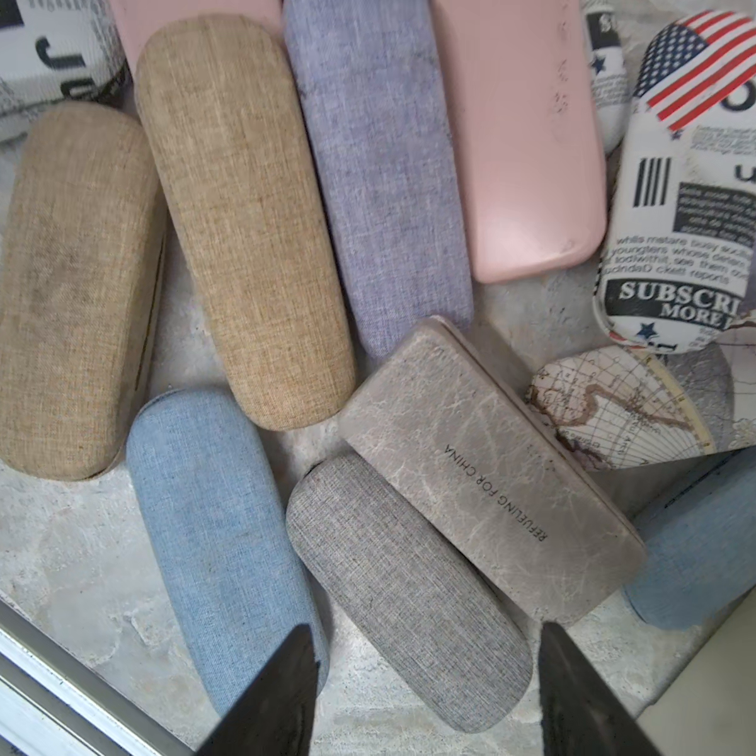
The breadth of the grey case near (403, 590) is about 6.0 cm.
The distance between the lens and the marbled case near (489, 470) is 19.9 cm.
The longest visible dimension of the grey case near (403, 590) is 15.8 cm.
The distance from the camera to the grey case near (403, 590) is 20.9 cm.
